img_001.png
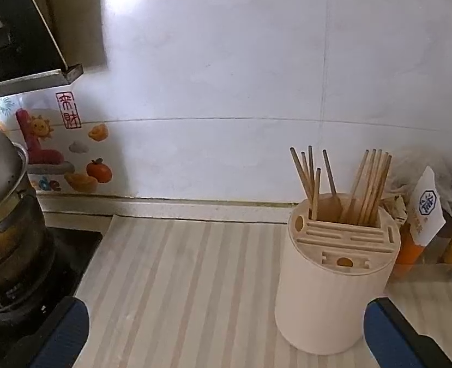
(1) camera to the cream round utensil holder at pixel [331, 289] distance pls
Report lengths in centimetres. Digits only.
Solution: 35.1
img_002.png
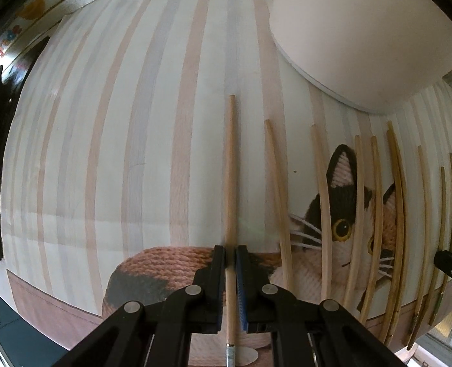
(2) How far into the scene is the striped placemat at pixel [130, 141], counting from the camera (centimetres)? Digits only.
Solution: 13.6
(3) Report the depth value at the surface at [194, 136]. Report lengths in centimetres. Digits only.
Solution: 13.4
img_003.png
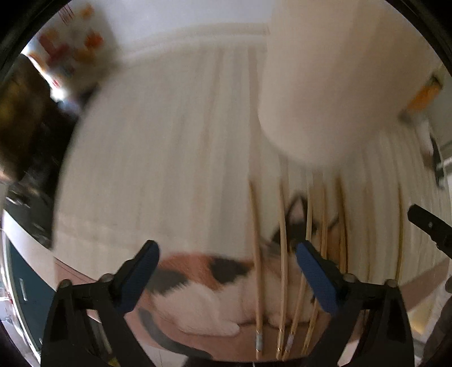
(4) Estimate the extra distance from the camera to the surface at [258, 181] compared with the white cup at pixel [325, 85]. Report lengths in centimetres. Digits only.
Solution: 11.3
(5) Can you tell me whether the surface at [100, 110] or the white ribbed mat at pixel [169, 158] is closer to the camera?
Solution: white ribbed mat at pixel [169, 158]
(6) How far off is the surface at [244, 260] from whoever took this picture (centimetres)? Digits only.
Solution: 18.0
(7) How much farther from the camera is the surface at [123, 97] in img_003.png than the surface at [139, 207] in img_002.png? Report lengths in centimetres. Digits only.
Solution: 12.5
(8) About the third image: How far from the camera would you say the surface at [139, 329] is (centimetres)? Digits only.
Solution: 16.0
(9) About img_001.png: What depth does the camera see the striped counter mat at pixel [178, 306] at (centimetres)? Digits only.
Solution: 53.9
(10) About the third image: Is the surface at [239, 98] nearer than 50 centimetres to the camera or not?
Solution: yes
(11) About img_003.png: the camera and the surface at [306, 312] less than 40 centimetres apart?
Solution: yes
